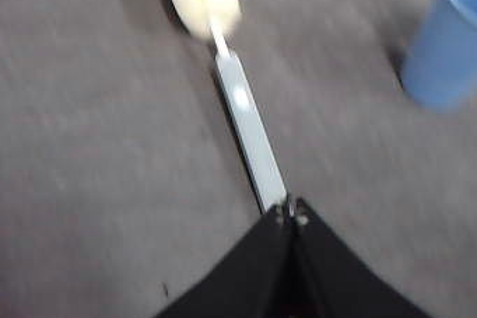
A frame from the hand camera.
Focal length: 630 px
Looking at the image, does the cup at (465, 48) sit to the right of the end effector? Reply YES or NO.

YES

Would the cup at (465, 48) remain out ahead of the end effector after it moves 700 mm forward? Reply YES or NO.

NO

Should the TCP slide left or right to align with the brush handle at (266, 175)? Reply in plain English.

To reach the brush handle at (266, 175), the hand has to go left.

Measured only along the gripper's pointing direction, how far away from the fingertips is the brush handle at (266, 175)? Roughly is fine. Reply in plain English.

Ignoring sideways offset, the brush handle at (266, 175) is ahead of the fingertips along the gripper's pointing direction by 10 in.

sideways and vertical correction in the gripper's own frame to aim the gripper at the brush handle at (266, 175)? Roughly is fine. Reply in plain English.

To line the gripper up with the brush handle at (266, 175) in its own frame, it should move 1 in left and 5 in down.

